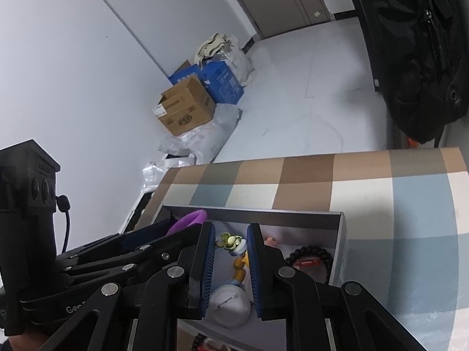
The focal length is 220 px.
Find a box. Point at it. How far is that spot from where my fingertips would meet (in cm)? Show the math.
Where the fingertips would meet: pixel (233, 233), depth ≈ 12.9 cm
Box: pixel (185, 107), depth ≈ 106.2 cm
Ahead = object depth - fingertip depth = 106.2 - 12.9 = 93.3 cm
Right of the fingertips ≈ -23.5 cm
Down from the fingertips ≈ -37.4 cm
Distance = √(ahead² + right² + down²) = √(93.3² + (-23.5)² + (-37.4)²) = 103.2 cm
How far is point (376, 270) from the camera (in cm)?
13.2
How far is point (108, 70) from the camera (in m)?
0.927
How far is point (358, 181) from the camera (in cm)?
19.0
